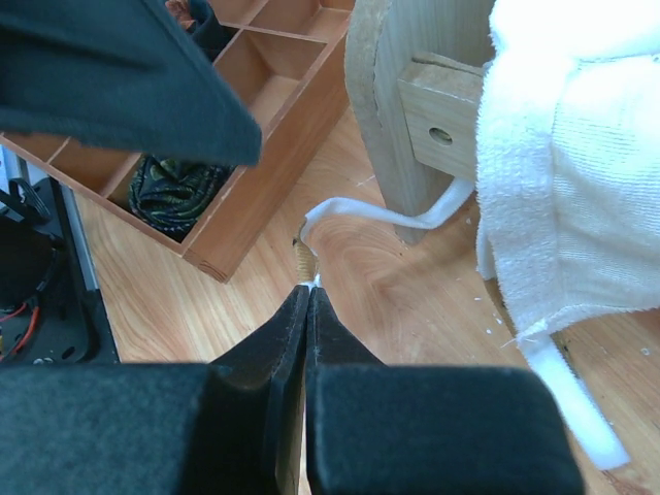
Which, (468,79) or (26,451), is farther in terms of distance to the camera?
(468,79)

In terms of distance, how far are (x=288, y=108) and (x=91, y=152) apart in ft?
0.61

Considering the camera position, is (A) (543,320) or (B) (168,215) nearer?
(A) (543,320)

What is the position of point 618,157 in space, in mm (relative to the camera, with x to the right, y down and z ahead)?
(58, -17, 79)

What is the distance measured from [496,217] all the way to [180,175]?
0.19 metres

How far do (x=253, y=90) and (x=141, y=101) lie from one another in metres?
0.24

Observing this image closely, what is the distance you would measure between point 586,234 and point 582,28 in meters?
0.05

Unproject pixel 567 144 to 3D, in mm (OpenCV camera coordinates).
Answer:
(51, -21, 84)

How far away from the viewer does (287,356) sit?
8.4 cm

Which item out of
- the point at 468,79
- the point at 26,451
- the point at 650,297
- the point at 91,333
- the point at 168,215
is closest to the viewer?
the point at 26,451

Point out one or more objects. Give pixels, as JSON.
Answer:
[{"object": "white ribbon", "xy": [382, 216]}]

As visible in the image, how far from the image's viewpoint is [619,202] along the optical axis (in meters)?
0.08

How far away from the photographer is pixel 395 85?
140mm

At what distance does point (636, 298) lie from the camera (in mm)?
109

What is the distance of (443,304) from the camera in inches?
8.70

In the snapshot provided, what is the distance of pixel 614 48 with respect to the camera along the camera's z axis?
7.9cm

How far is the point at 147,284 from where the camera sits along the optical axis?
29.2 cm

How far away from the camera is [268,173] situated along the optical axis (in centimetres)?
26.1
